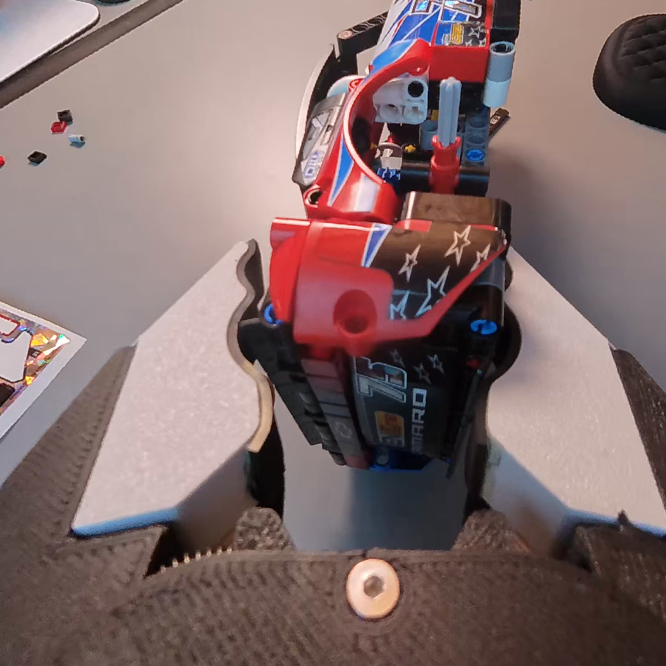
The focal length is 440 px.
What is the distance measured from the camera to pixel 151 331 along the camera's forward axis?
0.323 ft

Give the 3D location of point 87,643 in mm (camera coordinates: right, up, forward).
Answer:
(-25, -31, 53)

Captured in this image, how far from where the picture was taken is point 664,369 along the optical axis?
0.191 m

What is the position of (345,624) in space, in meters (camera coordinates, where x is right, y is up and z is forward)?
(0.002, -0.030, 0.051)

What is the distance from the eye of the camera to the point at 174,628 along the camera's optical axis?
0.053m

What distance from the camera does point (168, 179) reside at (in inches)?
11.14

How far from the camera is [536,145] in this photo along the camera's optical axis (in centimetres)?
26.5

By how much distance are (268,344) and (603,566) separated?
69 millimetres

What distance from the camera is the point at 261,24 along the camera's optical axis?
366mm

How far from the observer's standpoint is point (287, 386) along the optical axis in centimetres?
11.2

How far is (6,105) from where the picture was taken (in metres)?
0.339

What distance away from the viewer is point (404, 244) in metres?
0.081

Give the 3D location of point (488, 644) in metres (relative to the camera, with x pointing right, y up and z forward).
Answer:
(0.017, -0.032, 0.048)
